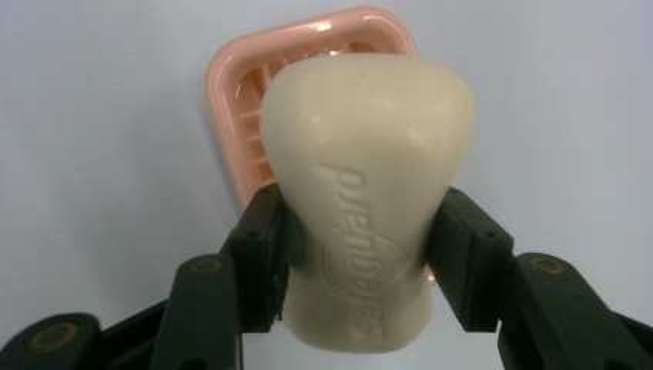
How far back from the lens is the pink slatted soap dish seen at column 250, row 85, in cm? The depth of the pink slatted soap dish seen at column 250, row 85 is 14.0 centimetres.
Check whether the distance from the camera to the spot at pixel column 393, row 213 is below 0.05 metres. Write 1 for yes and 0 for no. 0
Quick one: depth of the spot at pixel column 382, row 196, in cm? Relative to the camera, the spot at pixel column 382, row 196 sits at a depth of 7.9 centimetres.
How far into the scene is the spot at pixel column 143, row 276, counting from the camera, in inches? From the viewpoint of this photo, the spot at pixel column 143, row 276 is 6.2 inches away.
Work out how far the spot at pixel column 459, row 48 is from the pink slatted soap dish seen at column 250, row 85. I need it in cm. Between the spot at pixel column 459, row 48 and the pink slatted soap dish seen at column 250, row 85, the distance is 10.9 centimetres.
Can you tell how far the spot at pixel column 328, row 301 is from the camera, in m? Relative to the camera, the spot at pixel column 328, row 301 sits at a depth of 0.092 metres.
